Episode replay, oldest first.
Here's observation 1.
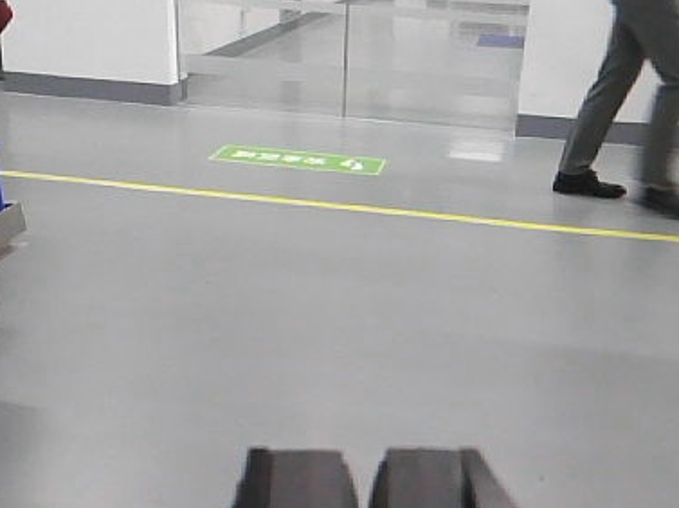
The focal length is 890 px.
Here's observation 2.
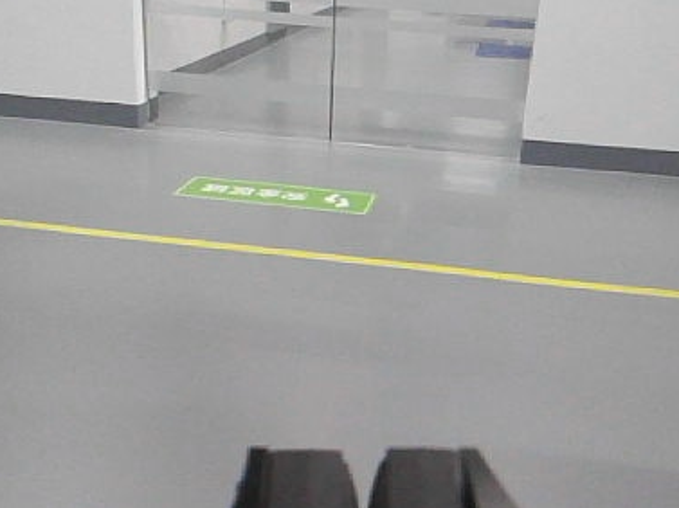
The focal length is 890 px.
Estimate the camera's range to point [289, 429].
1.88 m
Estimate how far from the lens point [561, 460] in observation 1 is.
1.79 m
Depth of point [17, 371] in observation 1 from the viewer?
2.07 m
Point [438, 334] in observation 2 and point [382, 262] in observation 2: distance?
0.53 m
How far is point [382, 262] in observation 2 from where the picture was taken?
2.83 m
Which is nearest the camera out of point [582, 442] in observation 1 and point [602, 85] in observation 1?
Point [582, 442] in observation 1
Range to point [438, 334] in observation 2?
2.35 m
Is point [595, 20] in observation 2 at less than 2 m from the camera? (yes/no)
No
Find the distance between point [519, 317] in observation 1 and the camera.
2.45 m
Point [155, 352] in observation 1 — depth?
2.19 m
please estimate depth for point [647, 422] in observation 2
1.96 m
